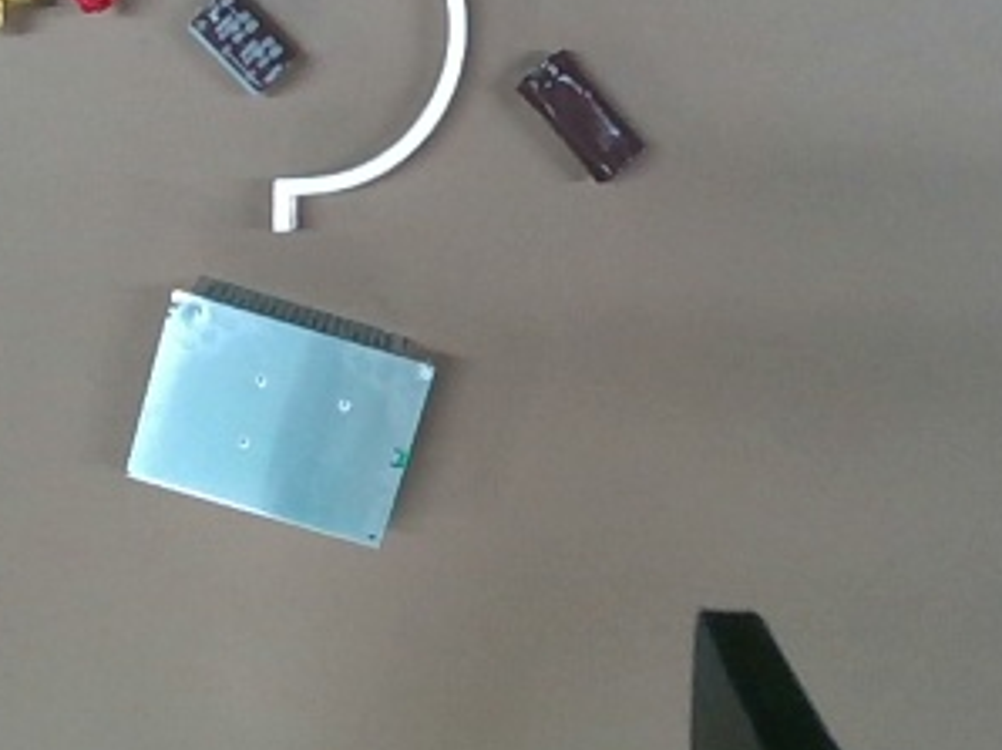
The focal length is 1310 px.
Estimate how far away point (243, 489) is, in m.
0.636
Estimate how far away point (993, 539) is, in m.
0.665
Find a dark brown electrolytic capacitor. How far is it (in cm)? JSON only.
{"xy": [556, 89], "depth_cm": 62.2}
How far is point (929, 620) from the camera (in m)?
0.674
